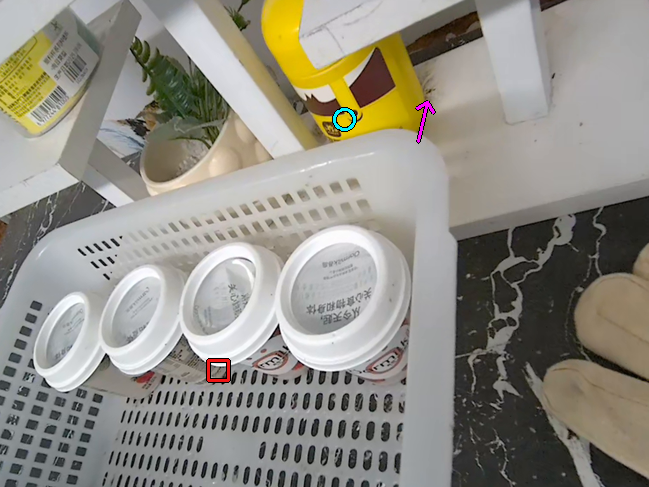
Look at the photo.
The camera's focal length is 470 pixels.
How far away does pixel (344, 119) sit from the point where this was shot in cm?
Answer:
32.3
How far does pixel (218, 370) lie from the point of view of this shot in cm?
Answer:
34.4
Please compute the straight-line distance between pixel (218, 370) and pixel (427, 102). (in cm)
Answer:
24.3
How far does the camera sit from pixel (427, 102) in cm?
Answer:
36.8
